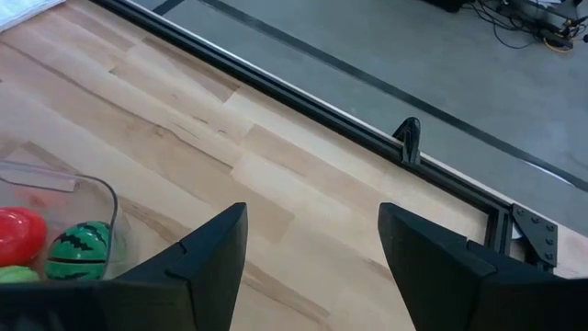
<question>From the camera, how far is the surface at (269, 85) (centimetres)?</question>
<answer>43.6 centimetres.</answer>
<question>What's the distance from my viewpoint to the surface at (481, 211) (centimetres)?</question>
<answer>40.4 centimetres.</answer>
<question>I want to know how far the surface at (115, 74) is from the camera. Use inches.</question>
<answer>16.5 inches.</answer>
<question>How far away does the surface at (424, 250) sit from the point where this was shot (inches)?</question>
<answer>3.1 inches.</answer>
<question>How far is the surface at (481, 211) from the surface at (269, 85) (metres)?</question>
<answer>0.342 metres.</answer>
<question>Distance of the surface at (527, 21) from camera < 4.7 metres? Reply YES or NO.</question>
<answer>YES.</answer>
